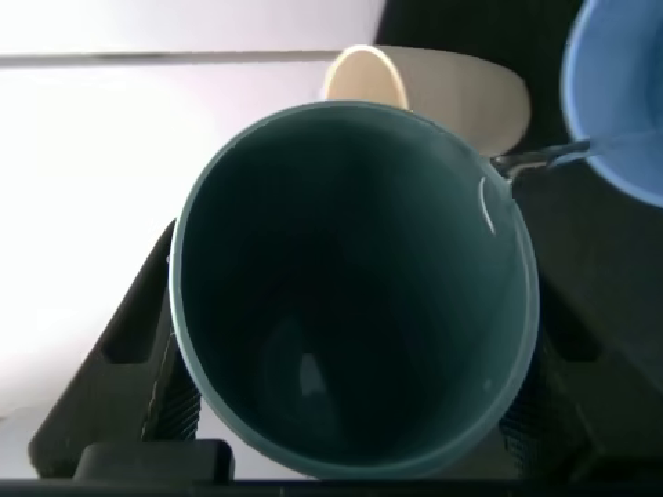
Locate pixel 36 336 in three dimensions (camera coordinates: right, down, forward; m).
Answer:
(-0.302, 0.090, 0.431)

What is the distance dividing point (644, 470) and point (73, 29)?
1.164ft

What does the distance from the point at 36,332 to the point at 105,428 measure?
452mm

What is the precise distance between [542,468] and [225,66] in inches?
13.21

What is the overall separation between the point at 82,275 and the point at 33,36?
217 mm

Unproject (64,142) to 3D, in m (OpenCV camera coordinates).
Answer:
(-0.206, -0.081, 0.325)

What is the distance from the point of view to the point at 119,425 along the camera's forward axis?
0.066 meters

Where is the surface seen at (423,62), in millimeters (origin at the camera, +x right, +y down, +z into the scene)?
(44, -91, 222)

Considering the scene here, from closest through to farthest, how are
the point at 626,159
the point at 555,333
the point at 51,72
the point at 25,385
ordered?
the point at 555,333
the point at 626,159
the point at 51,72
the point at 25,385

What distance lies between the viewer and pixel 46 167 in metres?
0.330

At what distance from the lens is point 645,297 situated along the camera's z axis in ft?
0.768

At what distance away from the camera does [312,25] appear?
0.349 meters

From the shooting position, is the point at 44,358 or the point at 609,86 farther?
the point at 44,358

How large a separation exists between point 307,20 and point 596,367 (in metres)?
0.337

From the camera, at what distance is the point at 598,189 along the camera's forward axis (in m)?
0.243

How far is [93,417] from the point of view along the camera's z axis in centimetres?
6.7

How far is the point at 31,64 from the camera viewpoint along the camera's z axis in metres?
0.285

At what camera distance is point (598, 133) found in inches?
5.85

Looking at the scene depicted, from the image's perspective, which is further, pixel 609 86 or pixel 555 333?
pixel 609 86

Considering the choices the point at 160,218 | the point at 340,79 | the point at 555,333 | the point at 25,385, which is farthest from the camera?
the point at 25,385

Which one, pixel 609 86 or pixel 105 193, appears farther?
pixel 105 193

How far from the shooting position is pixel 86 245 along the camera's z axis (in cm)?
38.9

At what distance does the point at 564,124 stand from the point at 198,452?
24.6cm
